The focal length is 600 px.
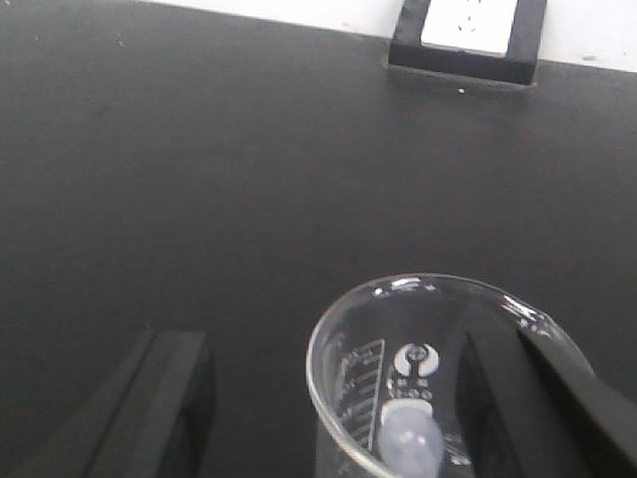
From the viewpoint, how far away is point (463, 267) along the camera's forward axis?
0.348 m

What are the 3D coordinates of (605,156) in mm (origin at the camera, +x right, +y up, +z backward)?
(228, 65, -470)

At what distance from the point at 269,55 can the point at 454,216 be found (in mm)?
323

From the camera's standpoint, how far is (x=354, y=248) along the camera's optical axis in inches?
14.16

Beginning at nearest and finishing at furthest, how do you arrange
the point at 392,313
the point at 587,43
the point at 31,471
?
the point at 31,471
the point at 392,313
the point at 587,43

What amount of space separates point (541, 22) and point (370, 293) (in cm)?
51.3

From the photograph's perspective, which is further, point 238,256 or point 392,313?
point 238,256

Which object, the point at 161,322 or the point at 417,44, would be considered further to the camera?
the point at 417,44

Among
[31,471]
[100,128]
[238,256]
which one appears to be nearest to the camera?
[31,471]

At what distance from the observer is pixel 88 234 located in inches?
14.33

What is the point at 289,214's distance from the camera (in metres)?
0.387

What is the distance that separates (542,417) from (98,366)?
23.5 cm

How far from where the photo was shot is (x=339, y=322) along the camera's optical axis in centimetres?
16.9

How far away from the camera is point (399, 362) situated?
7.42 inches

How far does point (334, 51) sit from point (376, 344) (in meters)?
0.512

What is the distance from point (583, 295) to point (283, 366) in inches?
6.76

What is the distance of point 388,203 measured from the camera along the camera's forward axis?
40.2 centimetres

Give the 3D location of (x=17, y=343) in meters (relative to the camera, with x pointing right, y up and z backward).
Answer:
(-0.142, -0.049, -0.294)

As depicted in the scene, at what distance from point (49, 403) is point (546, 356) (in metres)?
0.229

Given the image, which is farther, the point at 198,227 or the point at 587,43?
the point at 587,43

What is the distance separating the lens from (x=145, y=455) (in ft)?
0.264

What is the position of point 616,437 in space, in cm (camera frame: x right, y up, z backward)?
(4.4, -2.9, -8.9)

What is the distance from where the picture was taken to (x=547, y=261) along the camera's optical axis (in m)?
0.356
